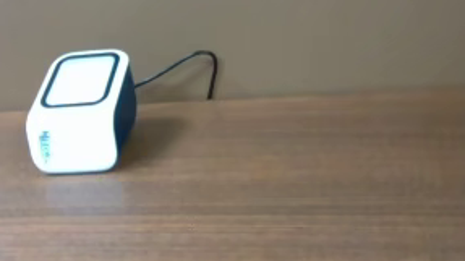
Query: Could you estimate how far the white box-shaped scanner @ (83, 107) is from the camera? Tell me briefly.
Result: The camera sees the white box-shaped scanner @ (83, 107) at a depth of 19.8 in.
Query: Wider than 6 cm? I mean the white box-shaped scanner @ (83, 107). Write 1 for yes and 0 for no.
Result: 1
